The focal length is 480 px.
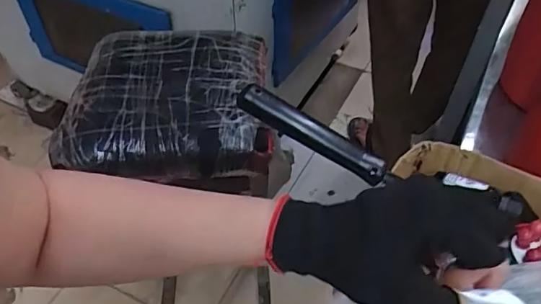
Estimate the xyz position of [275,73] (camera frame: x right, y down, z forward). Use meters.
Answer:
(0.013, -0.213, 1.307)

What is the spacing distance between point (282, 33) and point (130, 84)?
0.629 meters

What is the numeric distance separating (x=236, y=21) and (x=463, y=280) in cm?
87.2

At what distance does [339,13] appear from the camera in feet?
4.873

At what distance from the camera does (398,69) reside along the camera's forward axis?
1.378 metres

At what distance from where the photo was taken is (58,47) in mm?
1411

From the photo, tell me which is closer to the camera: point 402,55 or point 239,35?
point 239,35

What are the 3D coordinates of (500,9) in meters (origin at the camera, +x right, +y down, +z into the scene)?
(0.328, -0.203, 0.684)

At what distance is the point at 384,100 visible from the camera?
1501 mm

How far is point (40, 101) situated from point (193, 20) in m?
0.707

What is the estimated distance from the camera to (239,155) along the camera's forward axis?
0.686 meters

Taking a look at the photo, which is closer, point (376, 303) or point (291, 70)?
point (376, 303)

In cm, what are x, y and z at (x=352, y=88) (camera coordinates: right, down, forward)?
(31.6, -24.7, 185.3)

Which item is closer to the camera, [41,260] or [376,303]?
[376,303]

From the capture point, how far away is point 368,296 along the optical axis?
27.1cm

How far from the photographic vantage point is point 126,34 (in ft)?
2.668

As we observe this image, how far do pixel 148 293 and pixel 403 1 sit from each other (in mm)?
979

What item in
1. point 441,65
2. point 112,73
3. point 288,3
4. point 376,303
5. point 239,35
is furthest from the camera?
point 441,65

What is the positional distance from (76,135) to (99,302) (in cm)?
68.0

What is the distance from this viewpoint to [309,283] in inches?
45.84

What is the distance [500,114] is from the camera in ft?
2.153

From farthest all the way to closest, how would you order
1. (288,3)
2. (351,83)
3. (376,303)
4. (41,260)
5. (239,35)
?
(351,83)
(288,3)
(239,35)
(41,260)
(376,303)

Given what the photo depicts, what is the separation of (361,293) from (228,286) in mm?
1014
